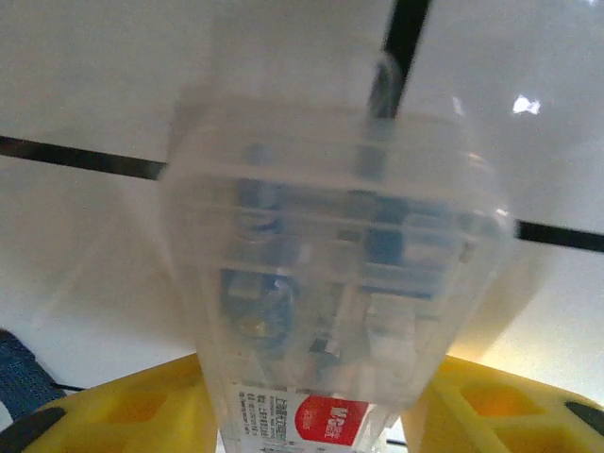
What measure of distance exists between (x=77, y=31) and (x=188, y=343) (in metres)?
0.075

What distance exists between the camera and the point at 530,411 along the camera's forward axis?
0.207ft

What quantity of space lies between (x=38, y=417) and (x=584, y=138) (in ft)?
0.306

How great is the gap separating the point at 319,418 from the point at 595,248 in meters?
0.058

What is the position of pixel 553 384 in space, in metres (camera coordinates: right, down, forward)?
(0.062, 0.038, 0.091)

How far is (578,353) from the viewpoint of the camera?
8.1 cm

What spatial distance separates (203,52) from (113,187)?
30 millimetres

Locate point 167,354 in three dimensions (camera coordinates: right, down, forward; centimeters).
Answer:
(-3.7, 3.4, 10.3)

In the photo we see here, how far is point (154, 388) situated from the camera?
0.234ft

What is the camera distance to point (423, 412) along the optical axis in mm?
74

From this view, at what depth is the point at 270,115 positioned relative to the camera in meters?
0.052

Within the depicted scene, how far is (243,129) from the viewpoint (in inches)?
2.02

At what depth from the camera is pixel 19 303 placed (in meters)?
0.094

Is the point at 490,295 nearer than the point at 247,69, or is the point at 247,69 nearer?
the point at 247,69

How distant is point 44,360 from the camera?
0.117 m

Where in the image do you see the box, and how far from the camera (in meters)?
(330, 274), 0.052 meters

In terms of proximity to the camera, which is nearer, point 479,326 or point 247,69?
point 247,69
